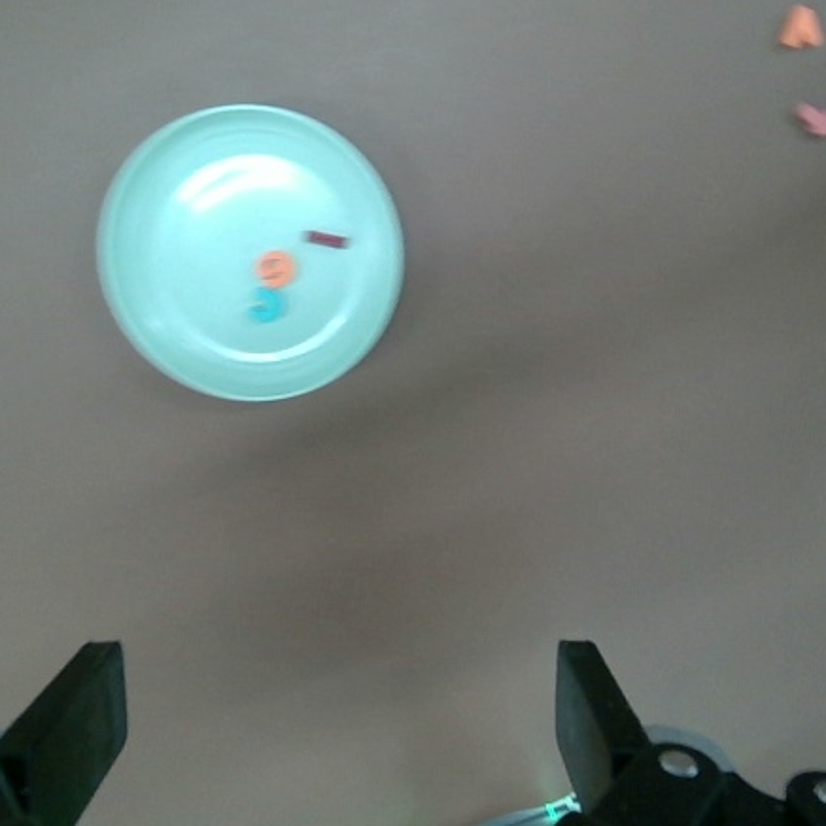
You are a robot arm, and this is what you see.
The green plate at x=186, y=299 measures 203 millimetres across.
